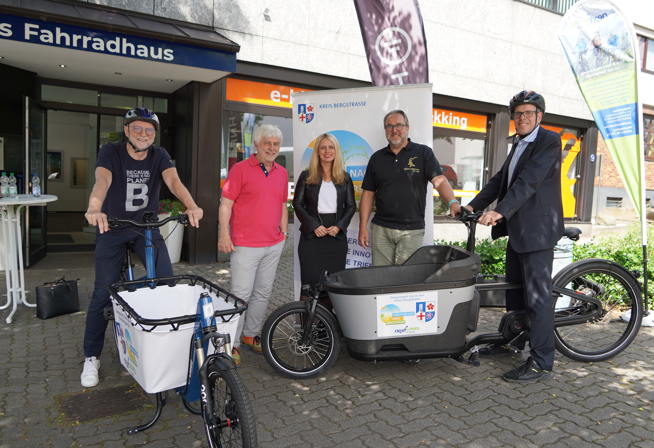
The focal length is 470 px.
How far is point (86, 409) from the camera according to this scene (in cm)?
306

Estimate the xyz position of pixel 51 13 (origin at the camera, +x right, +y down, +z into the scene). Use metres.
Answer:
(-3.22, -2.45, 5.54)

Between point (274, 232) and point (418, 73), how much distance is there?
2.46 meters

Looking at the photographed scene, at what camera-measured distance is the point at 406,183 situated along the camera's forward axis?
13.5ft

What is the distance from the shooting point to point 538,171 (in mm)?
3443

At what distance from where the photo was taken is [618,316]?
4211mm

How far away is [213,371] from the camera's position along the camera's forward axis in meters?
2.31

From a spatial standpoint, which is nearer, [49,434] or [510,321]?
[49,434]

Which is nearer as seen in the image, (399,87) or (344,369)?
(344,369)

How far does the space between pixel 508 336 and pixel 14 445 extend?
338 centimetres

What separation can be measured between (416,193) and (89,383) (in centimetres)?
294

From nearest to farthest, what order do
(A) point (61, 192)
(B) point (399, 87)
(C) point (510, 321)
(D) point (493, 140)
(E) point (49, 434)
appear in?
(E) point (49, 434) → (C) point (510, 321) → (B) point (399, 87) → (D) point (493, 140) → (A) point (61, 192)

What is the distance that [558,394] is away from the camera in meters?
3.41

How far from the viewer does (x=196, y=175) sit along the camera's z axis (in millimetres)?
7539

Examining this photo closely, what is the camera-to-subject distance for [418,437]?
281cm

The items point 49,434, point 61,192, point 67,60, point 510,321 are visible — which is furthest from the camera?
point 61,192

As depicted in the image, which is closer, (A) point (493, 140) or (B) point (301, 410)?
(B) point (301, 410)

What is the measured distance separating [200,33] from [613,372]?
649 cm

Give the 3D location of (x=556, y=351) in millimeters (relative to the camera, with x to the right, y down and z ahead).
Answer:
(2015, 1116, 4164)

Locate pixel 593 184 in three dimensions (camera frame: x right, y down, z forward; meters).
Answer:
(7.10, -1.04, 12.64)

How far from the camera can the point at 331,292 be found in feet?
11.1

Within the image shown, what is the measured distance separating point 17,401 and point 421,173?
343 centimetres

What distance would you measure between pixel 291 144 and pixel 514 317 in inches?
228
